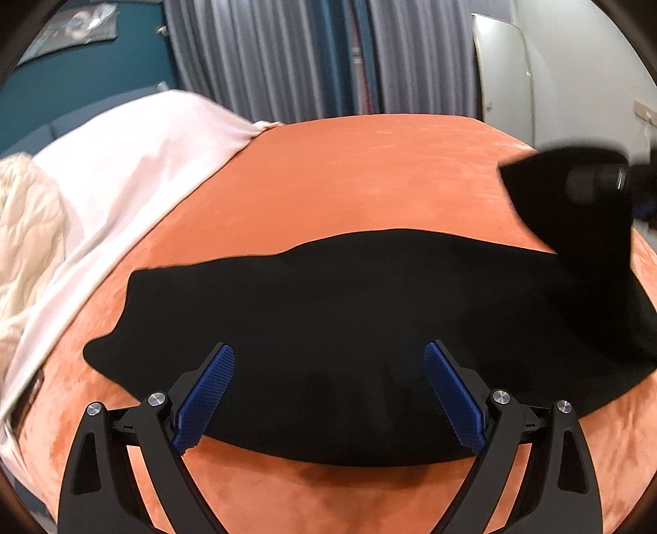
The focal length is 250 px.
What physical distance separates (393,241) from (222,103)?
80.78 inches

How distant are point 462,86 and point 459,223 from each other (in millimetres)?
1779

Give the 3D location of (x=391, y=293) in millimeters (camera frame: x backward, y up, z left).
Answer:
(-226, -16, -54)

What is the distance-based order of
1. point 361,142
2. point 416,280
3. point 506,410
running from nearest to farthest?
point 506,410 → point 416,280 → point 361,142

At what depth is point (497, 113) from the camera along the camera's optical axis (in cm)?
175.7

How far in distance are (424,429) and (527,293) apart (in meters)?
0.170

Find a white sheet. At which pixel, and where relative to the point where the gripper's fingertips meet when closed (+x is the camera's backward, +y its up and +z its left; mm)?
(123, 173), offset (-290, 282, 496)

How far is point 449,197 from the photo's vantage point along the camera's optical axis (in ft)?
1.214

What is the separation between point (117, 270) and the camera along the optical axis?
1.195 ft

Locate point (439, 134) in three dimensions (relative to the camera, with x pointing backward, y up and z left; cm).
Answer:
(-73.4, 49.5, -38.0)

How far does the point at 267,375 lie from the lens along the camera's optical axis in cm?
18.4

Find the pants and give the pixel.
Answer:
[575, 214]

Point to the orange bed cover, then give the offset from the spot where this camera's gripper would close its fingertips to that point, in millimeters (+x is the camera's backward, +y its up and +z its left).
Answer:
(370,173), offset (-351, 243, -79)

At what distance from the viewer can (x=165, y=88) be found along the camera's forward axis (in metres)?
1.122

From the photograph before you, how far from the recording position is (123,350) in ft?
0.692

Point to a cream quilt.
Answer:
[29,230]

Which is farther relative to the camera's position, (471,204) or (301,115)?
(301,115)

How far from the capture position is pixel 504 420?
5.5 centimetres

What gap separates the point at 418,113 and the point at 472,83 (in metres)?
0.518

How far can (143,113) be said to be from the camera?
0.496m

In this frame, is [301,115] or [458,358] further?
[301,115]
